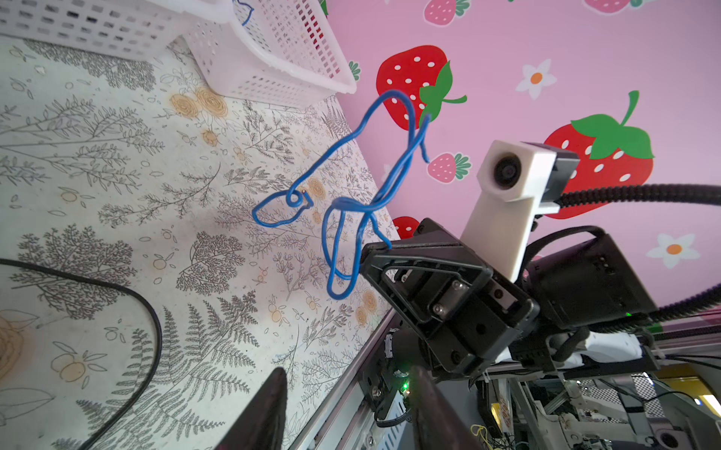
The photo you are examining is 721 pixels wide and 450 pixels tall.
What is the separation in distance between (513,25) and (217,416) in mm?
732

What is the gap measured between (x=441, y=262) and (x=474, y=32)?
0.585 metres

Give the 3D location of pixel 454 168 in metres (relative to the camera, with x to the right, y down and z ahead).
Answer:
(0.247, -0.149, 0.600)

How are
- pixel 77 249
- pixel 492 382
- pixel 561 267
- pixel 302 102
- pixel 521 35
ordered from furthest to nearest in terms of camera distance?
pixel 492 382, pixel 521 35, pixel 302 102, pixel 561 267, pixel 77 249

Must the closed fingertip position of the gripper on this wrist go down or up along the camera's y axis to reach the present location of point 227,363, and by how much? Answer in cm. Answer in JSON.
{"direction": "down", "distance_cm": 5.7}

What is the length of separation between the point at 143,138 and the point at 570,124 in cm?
67.2

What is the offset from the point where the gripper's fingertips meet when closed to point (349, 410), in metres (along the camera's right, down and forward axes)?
(-0.001, 0.154, 0.223)

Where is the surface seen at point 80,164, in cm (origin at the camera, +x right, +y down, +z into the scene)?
(-21.0, -5.3, 19.7)

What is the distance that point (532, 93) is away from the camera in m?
0.499

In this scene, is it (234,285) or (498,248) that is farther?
(234,285)

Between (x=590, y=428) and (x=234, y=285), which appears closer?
(x=234, y=285)

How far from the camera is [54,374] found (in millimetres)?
152

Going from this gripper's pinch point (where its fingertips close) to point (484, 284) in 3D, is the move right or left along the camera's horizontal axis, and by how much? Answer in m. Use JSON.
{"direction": "right", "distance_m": 0.093}

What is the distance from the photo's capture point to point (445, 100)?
1.889 feet

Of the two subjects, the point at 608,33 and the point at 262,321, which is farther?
the point at 608,33

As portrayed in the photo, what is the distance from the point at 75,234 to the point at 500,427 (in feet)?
2.769

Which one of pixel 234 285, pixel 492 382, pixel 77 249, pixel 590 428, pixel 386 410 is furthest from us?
pixel 590 428

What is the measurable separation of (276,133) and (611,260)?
41.0 cm

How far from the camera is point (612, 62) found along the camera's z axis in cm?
43.8

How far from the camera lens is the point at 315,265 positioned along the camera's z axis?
0.362m

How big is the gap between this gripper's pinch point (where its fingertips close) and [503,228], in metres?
0.145

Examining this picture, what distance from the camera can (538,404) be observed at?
3.417 feet

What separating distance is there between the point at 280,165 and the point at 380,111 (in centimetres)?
39.1

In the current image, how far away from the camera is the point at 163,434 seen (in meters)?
0.180

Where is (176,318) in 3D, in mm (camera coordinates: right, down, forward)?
(-144, 64, 210)

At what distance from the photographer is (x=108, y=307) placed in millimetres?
181

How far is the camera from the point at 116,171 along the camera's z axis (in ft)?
0.701
